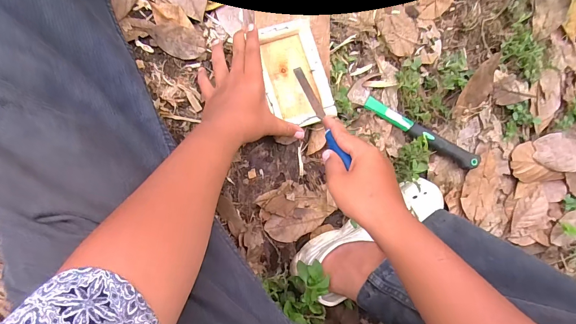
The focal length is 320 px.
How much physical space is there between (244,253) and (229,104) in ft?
0.763

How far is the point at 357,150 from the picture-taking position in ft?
1.195

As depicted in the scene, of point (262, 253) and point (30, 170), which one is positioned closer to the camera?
point (30, 170)

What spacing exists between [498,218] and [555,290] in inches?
11.11

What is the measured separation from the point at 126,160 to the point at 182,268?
0.426 ft

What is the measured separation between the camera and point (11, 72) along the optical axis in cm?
31.0

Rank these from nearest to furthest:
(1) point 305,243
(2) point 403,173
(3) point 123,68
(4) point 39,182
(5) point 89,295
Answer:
(5) point 89,295 < (4) point 39,182 < (3) point 123,68 < (2) point 403,173 < (1) point 305,243

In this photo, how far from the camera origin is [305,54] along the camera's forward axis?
479 millimetres

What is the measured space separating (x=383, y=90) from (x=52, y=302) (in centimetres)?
51.2

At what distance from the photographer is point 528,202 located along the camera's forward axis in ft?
2.003

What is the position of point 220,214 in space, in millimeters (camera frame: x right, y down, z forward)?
(-106, 83, 506)

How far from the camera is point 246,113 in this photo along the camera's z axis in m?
0.392

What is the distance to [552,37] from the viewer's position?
0.584m

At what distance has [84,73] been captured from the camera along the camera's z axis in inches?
13.14

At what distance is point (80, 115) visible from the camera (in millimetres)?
305

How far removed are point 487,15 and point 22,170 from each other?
0.697 metres

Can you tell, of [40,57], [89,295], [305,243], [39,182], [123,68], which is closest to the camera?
[89,295]

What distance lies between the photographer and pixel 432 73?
53.5cm

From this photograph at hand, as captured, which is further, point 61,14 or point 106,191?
point 61,14

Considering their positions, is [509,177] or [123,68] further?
[509,177]

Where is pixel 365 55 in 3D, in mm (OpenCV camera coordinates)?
(131, -179, 542)

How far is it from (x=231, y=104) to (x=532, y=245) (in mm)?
648

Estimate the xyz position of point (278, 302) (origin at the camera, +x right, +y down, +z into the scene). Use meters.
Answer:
(-0.014, 0.216, 0.495)
